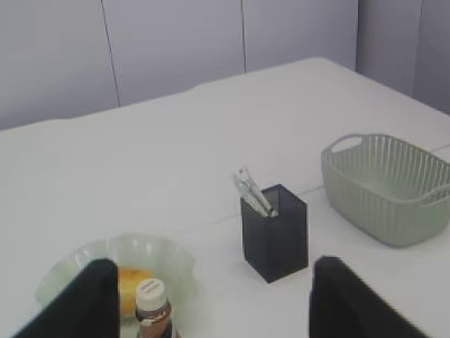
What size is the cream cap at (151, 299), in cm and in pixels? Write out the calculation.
Real size ≈ 3.1 cm
Edge pixels: (151, 279), (151, 311)
Size in pixels = 311 − 279 = 32 px
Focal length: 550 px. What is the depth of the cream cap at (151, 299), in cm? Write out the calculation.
Depth = focal length × real size / size in pixels = 550 × 3.1 / 32 = 53.3 cm
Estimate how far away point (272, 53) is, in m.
1.541
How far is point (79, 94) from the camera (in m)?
1.364
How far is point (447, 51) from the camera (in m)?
1.364
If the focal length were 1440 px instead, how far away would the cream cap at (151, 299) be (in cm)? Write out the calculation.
Depth = focal length × real size / size in pixels = 1440 × 3.1 / 32 = 139.5 cm
